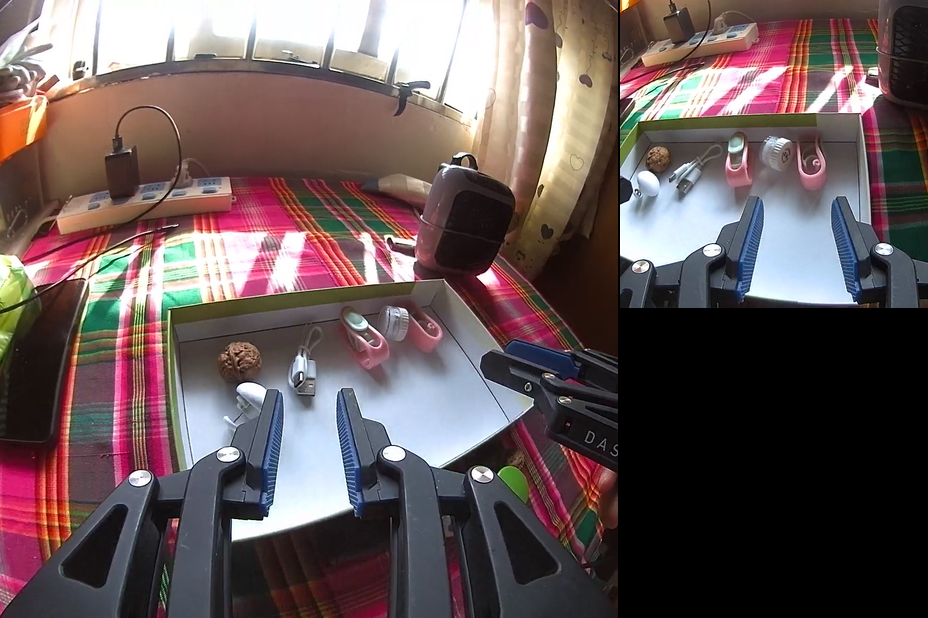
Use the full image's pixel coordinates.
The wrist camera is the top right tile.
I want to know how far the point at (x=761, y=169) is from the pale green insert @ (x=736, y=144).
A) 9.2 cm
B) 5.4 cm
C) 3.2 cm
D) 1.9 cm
C
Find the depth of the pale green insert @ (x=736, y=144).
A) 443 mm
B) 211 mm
B
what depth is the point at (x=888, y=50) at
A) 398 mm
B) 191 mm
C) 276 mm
B
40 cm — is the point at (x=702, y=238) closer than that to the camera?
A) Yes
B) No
A
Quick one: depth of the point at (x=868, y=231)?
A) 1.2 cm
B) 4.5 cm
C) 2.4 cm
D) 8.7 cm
D
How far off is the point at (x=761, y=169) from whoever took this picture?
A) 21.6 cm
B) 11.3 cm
A
